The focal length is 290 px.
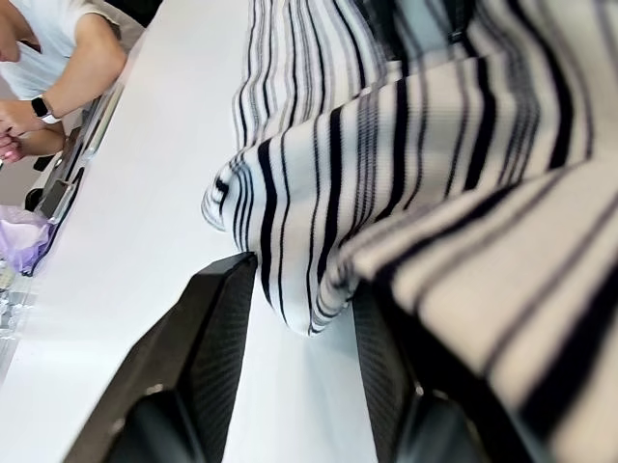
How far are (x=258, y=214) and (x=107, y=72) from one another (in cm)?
79.1

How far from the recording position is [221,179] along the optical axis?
105mm

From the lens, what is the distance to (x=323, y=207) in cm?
9.1

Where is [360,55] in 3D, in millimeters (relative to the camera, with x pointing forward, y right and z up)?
(113, 19, 74)

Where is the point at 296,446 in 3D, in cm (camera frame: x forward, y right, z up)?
(9.5, -0.5, -6.4)

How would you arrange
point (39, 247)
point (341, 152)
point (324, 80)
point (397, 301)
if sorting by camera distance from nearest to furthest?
point (397, 301), point (341, 152), point (324, 80), point (39, 247)

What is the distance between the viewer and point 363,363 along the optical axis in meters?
0.080

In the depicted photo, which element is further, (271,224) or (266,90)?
(266,90)

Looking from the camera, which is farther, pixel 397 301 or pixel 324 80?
pixel 324 80

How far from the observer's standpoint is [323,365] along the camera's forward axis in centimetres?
9.6

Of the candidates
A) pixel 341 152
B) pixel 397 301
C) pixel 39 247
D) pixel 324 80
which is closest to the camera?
pixel 397 301

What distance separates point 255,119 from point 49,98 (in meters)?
0.766

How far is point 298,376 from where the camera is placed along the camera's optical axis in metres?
0.100

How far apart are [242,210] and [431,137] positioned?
0.063 meters

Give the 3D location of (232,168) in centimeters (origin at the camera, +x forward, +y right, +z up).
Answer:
(10.2, -2.8, 2.8)

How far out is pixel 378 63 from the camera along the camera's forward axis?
10.6 centimetres

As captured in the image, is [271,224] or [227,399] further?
[271,224]

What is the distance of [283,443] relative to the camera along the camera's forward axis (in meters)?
0.098

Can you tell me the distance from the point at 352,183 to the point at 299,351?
5.9 cm

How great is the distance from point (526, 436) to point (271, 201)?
0.274ft

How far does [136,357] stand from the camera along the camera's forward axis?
0.187 ft

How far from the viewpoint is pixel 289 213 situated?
0.312ft
